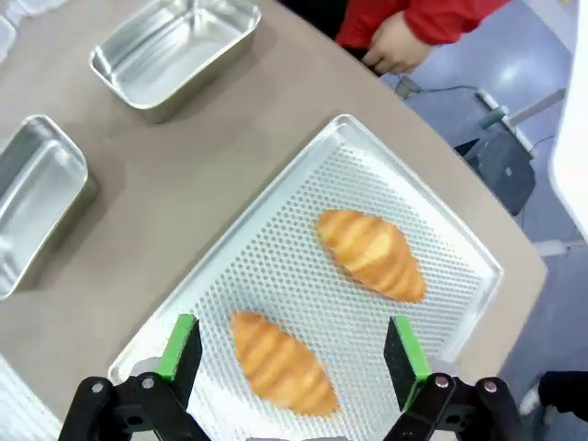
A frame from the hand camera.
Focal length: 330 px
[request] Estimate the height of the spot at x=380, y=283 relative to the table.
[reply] around 3.5 cm
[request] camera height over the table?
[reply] around 35.1 cm
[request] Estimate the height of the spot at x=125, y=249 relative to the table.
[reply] around 0.0 cm
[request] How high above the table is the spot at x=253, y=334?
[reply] around 3.1 cm
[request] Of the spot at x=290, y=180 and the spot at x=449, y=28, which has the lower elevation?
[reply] the spot at x=290, y=180
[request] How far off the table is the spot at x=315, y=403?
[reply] around 3.7 cm
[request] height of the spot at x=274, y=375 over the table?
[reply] around 4.5 cm
